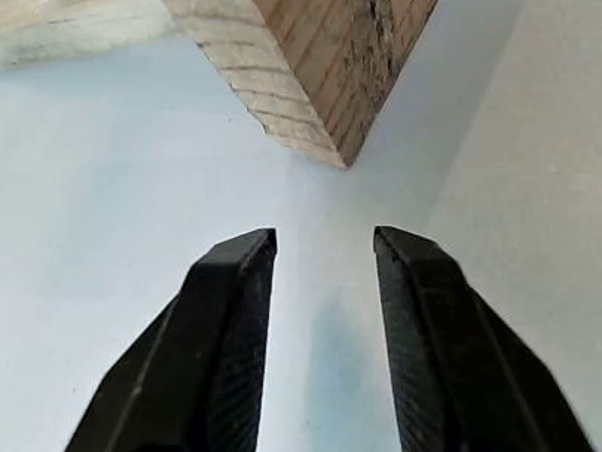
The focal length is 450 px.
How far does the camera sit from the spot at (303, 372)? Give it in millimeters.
113 millimeters

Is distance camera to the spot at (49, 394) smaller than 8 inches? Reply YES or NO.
YES

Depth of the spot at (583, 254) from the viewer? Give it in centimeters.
10.2 centimeters

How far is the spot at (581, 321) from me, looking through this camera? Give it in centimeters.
9.6 centimeters

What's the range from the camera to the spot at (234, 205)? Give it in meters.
0.148 meters

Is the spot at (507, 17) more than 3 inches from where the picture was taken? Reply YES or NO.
YES

